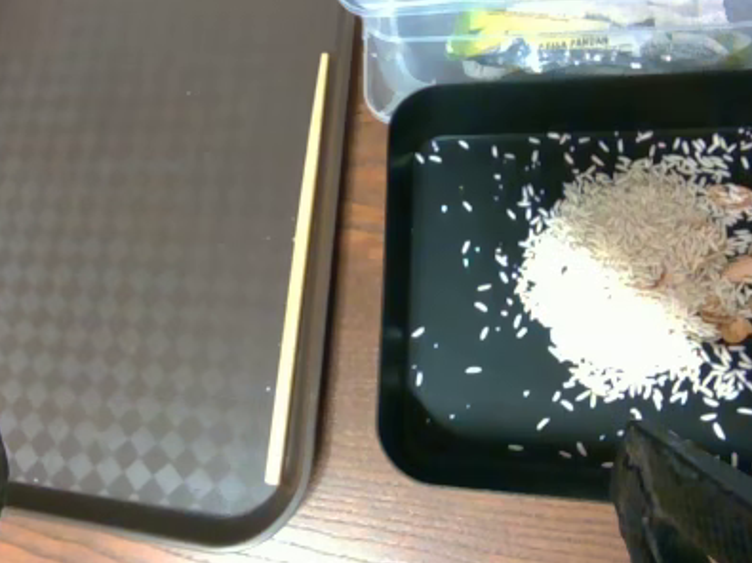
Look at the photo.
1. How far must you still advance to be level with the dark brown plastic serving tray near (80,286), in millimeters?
251 millimeters
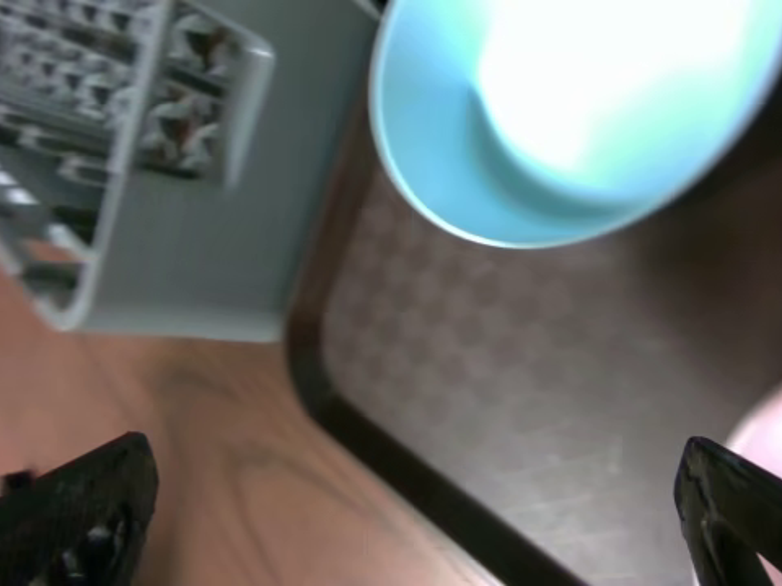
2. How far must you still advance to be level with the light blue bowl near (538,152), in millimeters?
126 millimeters
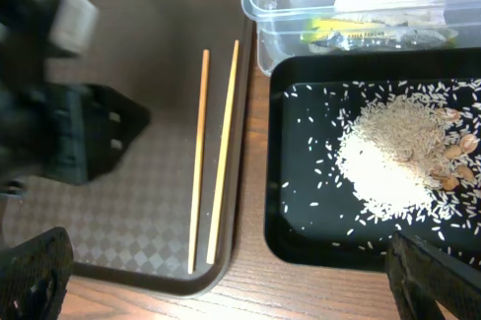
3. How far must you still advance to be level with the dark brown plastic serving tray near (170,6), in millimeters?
363 millimeters
